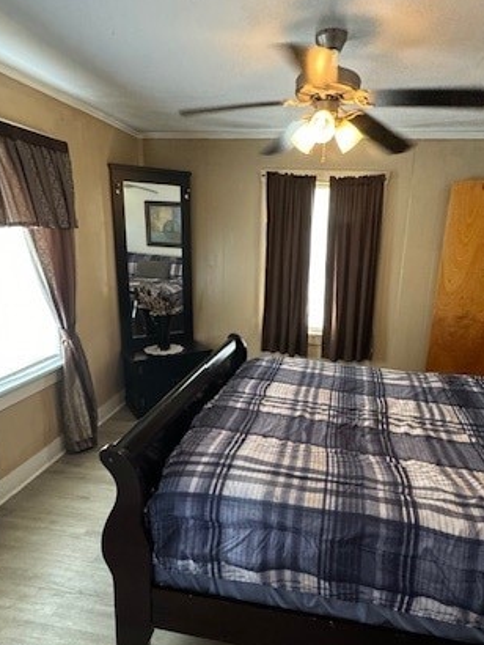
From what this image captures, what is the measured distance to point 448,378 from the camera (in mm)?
2507

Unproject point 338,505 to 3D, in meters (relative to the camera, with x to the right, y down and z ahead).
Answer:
(0.32, 0.60, 1.29)

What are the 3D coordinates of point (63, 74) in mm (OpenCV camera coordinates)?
(-969, -1355, 2399)

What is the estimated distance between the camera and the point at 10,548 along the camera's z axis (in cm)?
206

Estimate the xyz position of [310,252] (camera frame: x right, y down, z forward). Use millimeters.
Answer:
(612, -602, 3578)

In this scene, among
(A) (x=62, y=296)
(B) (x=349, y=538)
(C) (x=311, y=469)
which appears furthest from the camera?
(A) (x=62, y=296)

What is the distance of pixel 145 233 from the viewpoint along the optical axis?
3.50 metres

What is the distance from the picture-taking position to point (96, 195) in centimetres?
315

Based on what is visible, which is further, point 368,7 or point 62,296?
point 62,296

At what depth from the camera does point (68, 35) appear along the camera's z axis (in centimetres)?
188

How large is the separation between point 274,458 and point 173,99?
7.63ft

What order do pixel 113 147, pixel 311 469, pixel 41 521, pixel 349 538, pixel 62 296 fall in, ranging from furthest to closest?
pixel 113 147 > pixel 62 296 > pixel 41 521 > pixel 311 469 > pixel 349 538

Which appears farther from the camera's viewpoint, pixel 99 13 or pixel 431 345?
pixel 431 345

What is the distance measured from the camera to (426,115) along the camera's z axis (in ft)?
9.19

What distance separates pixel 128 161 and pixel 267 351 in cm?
204

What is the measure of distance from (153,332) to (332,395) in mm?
1874

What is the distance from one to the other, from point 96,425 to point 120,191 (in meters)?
1.78

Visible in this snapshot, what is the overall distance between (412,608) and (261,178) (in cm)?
321

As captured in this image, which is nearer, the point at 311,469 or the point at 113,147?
the point at 311,469

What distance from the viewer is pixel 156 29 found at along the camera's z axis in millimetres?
1762

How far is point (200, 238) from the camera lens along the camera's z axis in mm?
3829

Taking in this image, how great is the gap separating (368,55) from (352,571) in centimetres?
214

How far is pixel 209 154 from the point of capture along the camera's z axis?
12.0ft
